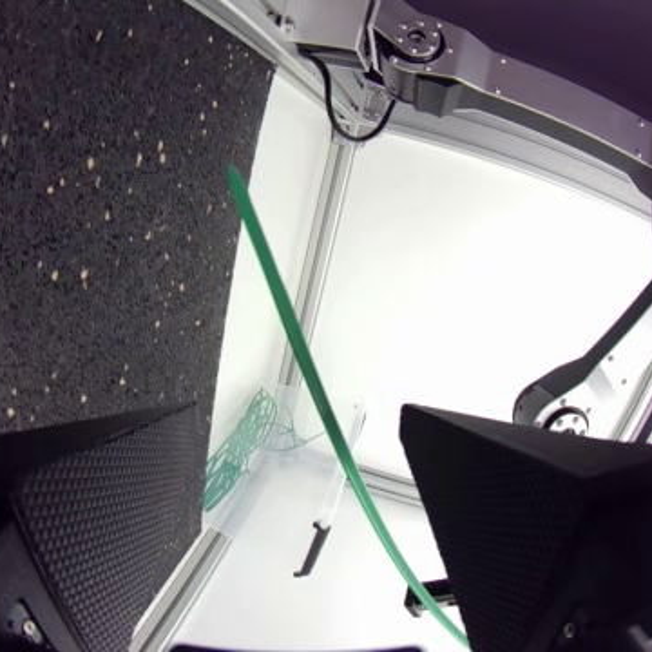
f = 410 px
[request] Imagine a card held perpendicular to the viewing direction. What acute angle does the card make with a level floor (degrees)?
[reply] 84 deg
